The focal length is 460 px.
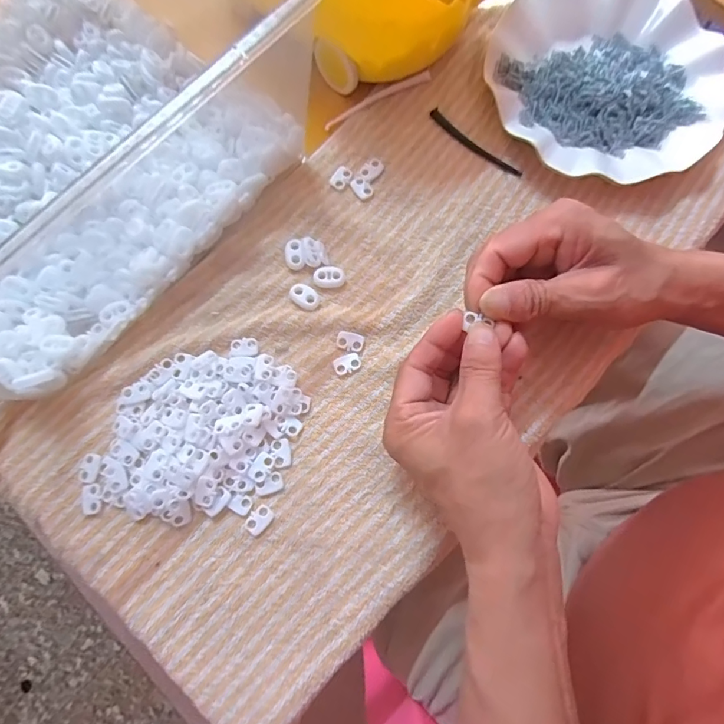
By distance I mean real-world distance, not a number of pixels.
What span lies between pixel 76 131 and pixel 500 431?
35.3 centimetres

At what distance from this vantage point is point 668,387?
384 millimetres

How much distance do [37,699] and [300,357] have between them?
2.622 feet

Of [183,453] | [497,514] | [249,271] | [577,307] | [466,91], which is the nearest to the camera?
[497,514]

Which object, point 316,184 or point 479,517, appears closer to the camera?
point 479,517

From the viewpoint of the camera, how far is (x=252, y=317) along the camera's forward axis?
32.2 cm

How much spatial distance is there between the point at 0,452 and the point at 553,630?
34.7cm

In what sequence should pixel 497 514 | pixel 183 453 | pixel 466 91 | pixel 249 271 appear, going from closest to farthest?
pixel 497 514
pixel 183 453
pixel 249 271
pixel 466 91

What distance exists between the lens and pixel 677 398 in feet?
1.247

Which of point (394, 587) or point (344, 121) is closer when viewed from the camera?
point (394, 587)

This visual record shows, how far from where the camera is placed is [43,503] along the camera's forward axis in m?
0.294

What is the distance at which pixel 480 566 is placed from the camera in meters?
0.224

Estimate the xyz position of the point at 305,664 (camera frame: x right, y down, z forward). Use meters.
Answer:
(-0.034, 0.179, 0.274)

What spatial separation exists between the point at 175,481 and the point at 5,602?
28.20 inches

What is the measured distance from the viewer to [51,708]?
2.326 feet

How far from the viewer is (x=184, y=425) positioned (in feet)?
0.980

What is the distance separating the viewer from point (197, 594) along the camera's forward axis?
0.283 metres

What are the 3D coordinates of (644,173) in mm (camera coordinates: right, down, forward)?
(205, -137, 337)

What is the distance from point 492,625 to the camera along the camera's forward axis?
0.726 feet

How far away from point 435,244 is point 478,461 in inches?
7.00

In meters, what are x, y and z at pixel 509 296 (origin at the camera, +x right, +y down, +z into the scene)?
(0.083, -0.037, 0.261)

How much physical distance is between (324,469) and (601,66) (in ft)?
1.213
